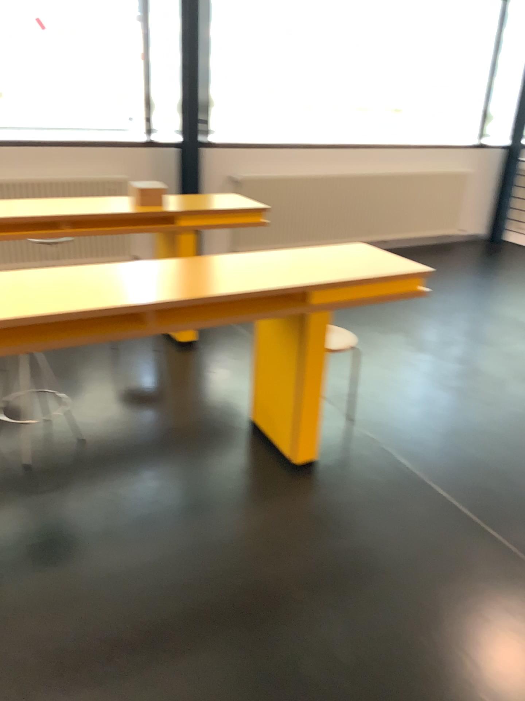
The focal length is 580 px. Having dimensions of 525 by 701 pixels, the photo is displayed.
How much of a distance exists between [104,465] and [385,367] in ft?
6.25

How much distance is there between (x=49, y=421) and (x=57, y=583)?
1.06 meters

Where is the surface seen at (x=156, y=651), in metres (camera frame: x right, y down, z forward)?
(-0.32, 0.93, 1.74)

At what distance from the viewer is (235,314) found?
2.13 metres

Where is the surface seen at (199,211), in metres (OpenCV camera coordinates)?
(-0.39, -0.83, 3.62)

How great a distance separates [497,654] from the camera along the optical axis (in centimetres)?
179

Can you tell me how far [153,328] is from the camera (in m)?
1.99

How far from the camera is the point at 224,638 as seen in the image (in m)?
1.79

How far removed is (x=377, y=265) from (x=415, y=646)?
1489 mm

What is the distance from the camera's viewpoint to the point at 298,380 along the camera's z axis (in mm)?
2566

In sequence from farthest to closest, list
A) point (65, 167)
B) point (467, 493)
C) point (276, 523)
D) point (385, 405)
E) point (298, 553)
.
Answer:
1. point (65, 167)
2. point (385, 405)
3. point (467, 493)
4. point (276, 523)
5. point (298, 553)

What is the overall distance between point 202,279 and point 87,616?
1218mm

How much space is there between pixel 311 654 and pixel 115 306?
126cm

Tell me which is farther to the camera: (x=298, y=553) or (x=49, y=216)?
(x=49, y=216)

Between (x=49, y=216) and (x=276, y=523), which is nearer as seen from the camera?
(x=276, y=523)

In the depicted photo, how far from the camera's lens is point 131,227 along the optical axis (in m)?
3.28

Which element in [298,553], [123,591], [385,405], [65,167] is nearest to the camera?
[123,591]

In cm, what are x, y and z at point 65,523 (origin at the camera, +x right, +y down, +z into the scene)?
(-75, 69, 222)

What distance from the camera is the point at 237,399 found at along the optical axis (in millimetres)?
3209

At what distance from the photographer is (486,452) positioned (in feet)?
9.37

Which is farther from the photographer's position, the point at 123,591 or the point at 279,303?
the point at 279,303

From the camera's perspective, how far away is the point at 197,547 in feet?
7.01

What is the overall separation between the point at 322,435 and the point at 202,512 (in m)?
0.74
